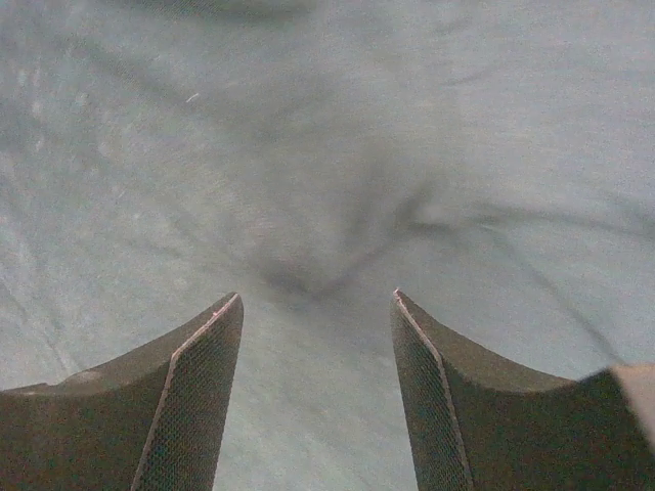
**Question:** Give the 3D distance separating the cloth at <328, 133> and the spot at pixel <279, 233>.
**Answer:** roughly 5.0 cm

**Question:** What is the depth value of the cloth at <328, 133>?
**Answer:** roughly 17.1 cm

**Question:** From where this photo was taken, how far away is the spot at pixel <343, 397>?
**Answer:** roughly 20.4 cm

